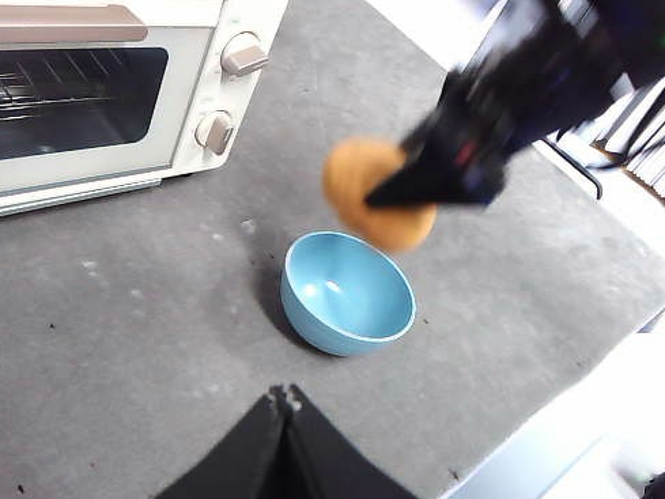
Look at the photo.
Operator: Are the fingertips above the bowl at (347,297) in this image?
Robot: No
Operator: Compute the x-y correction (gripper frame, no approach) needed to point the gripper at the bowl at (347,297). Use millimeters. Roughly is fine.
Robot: 58 millimetres right, then 142 millimetres down
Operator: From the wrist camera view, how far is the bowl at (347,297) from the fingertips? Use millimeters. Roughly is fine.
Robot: Approximately 449 millimetres
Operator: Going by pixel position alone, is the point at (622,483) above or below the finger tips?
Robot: Below
